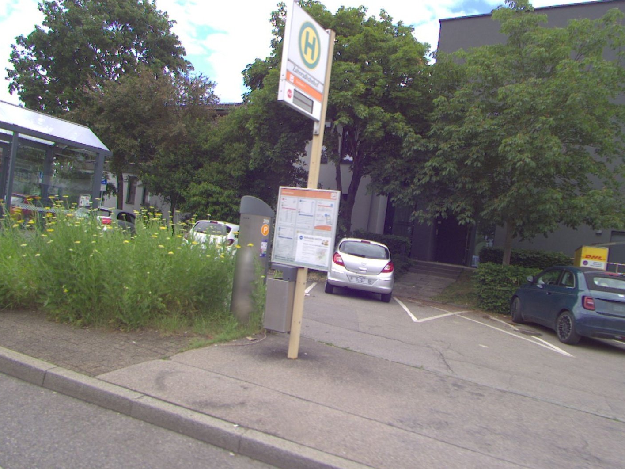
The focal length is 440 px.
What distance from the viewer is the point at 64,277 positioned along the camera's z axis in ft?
17.5

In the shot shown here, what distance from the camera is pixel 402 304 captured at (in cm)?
1111

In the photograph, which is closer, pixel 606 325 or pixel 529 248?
pixel 606 325

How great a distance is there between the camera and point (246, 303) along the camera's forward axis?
18.9 ft

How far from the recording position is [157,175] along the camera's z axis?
19.3 m

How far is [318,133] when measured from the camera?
4.78 metres

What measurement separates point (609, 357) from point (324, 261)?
6.15 meters

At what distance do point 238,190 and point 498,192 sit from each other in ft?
33.7

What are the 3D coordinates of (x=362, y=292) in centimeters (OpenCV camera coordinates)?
(150, 167, 1298)

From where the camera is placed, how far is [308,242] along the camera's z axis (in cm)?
477

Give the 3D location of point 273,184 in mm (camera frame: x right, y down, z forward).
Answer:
(-1689, -2062, 19049)

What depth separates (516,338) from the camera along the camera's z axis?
821 centimetres

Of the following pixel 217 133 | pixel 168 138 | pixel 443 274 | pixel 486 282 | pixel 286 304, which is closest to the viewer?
pixel 286 304

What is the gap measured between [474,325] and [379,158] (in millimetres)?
9187

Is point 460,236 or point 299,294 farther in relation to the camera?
point 460,236

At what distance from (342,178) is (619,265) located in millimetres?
12382

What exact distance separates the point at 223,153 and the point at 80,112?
6.48 m

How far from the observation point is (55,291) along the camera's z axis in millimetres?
5351

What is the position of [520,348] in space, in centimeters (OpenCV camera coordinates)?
(360, 190, 734)

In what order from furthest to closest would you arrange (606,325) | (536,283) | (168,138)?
(168,138) > (536,283) > (606,325)

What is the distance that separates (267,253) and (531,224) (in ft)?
27.8

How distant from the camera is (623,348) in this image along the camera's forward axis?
342 inches

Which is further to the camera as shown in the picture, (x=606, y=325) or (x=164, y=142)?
(x=164, y=142)
